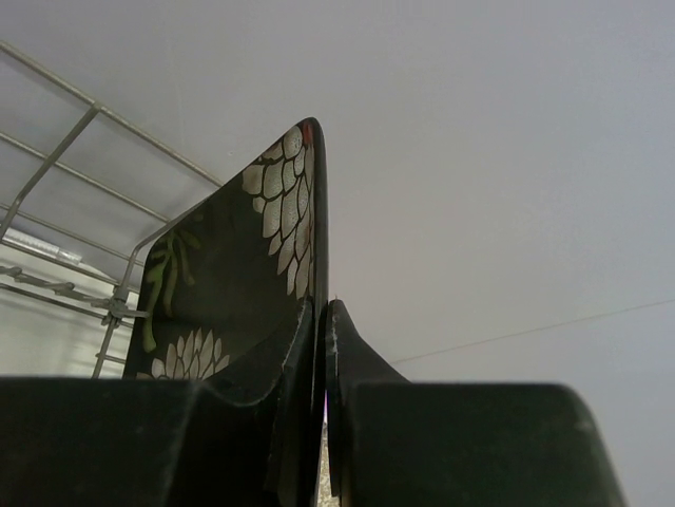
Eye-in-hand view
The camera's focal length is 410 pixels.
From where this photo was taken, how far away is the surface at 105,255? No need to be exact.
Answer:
Roughly 35cm.
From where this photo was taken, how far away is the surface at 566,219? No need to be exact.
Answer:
Roughly 31cm.
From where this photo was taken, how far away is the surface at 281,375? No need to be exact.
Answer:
Roughly 8cm.
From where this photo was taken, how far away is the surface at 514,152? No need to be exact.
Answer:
Roughly 25cm.
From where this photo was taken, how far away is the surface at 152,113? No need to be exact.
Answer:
Roughly 23cm.
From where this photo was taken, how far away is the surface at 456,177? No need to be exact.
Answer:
Roughly 27cm.
